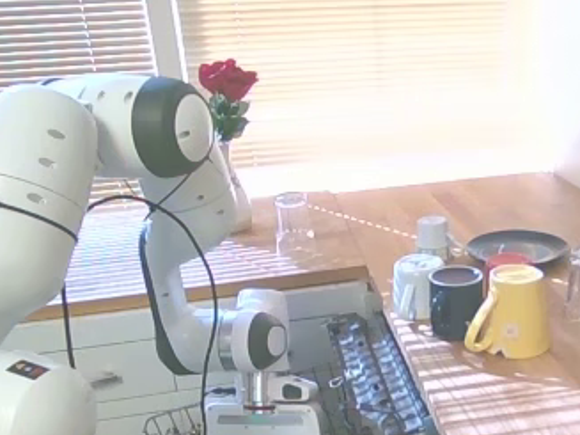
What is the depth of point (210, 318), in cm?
101.2
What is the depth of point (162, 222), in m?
0.867
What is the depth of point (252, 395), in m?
1.083
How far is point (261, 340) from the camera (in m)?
1.002
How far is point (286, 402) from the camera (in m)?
1.091
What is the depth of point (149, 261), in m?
0.926
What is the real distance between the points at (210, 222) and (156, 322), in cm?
21.5
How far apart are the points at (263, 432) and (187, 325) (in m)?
0.219
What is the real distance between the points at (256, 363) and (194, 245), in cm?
21.2
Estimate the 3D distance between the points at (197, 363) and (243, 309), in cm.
10.2
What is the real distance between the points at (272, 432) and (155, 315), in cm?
26.5
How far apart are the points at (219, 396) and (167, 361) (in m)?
0.144
